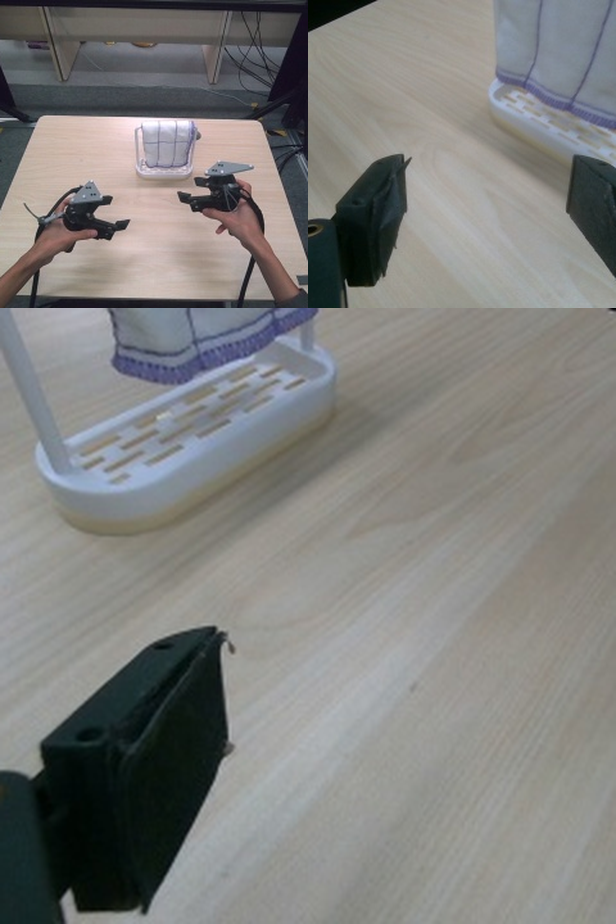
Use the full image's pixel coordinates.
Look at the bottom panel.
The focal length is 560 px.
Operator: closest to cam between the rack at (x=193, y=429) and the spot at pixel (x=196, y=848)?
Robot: spot at pixel (x=196, y=848)
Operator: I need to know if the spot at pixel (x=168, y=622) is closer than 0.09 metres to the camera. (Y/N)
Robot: N
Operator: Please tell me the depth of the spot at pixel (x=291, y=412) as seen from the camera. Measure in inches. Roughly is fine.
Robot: 11
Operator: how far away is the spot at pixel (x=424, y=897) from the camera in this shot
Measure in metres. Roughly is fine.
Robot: 0.17
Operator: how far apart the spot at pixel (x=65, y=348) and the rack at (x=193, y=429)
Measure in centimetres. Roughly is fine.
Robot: 14
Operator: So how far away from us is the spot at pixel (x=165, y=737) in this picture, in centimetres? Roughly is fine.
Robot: 8
